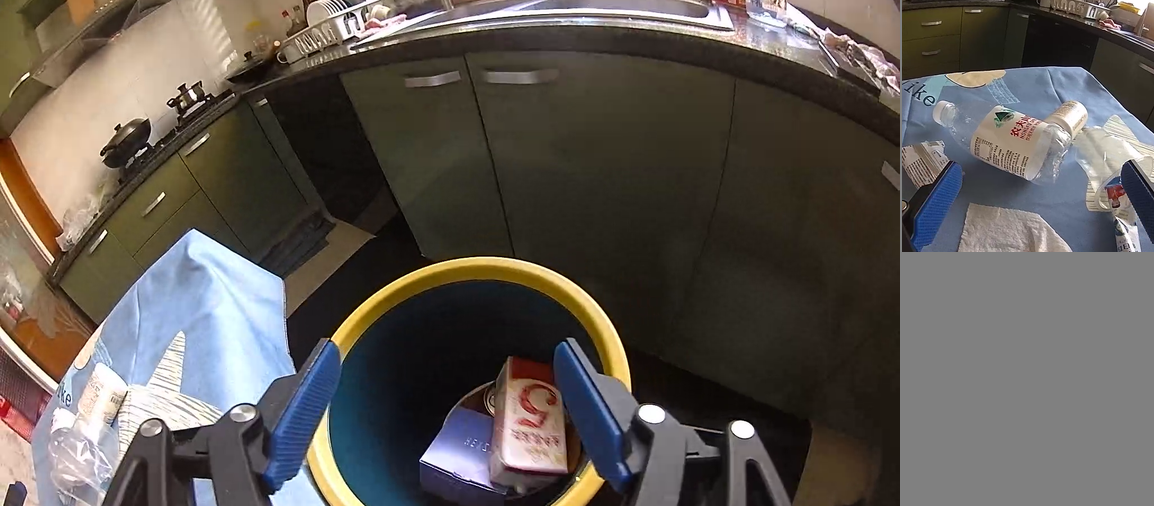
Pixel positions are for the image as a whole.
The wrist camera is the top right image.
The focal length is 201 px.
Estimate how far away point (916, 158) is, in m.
0.178
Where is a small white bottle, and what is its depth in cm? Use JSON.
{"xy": [1071, 116], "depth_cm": 26.7}
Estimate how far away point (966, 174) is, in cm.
20.8
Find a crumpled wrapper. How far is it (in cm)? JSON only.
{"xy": [921, 162], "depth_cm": 17.6}
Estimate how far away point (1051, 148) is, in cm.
18.7
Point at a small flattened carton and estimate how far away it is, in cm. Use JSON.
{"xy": [1125, 236], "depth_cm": 14.5}
